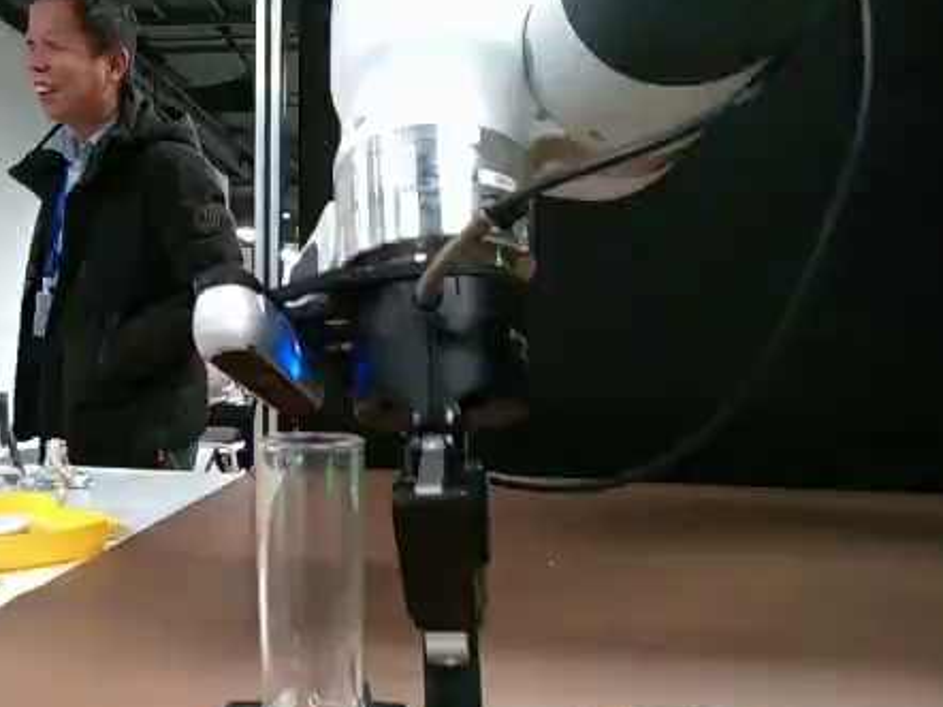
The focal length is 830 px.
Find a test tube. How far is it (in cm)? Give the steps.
Position in the image: (308, 477)
Edges: (263, 690), (363, 690)
Size in the image = 363 − 263 = 100 px
Real size ≈ 1.9 cm
Depth = focal length × real size / size in the image = 830 × 1.9 / 100 = 15.8 cm
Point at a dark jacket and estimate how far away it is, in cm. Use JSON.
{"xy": [114, 379], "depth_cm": 134.4}
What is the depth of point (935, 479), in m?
1.216
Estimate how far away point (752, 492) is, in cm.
118.2
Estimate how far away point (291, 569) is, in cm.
14.8
